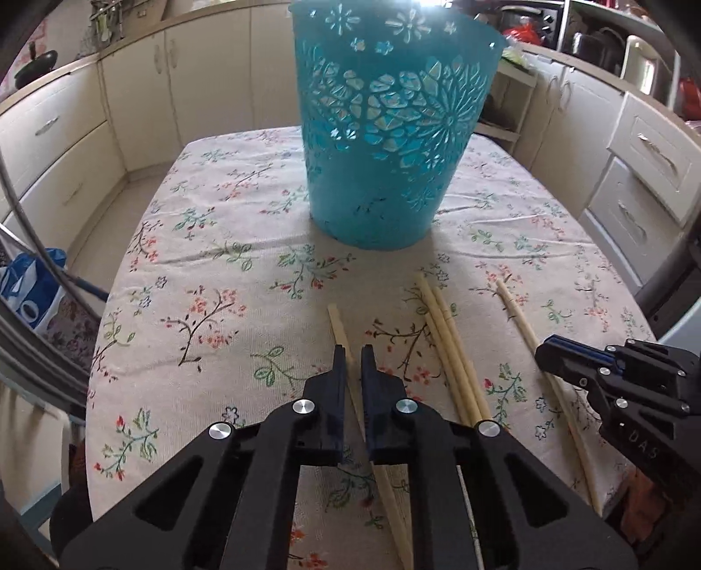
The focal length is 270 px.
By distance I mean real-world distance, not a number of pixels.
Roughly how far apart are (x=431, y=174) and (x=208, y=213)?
0.581 feet

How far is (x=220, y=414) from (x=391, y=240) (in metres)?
0.15

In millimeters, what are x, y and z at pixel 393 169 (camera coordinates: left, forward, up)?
(-25, 136, 63)

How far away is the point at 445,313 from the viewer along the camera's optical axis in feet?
0.52

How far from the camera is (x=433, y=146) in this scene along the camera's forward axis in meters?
0.13

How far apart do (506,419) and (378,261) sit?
131 mm

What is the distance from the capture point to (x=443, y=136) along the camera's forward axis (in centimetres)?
12.2

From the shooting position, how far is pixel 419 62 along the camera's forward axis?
0.09 meters

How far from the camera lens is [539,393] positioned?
0.412 feet

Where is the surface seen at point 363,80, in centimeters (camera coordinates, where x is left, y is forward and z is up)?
(-0.7, 9.8, 9.4)

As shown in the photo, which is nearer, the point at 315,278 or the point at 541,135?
the point at 315,278

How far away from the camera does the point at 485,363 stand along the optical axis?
5.48 inches

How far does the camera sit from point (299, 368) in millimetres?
130

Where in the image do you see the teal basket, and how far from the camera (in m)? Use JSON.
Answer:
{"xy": [386, 145], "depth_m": 0.124}

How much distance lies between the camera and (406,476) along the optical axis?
0.10 m

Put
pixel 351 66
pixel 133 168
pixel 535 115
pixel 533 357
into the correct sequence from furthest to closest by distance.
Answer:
pixel 133 168, pixel 535 115, pixel 533 357, pixel 351 66

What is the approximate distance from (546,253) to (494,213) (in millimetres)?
68

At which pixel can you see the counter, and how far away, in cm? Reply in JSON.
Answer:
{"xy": [210, 272], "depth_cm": 16.3}

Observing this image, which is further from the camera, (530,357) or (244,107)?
(244,107)
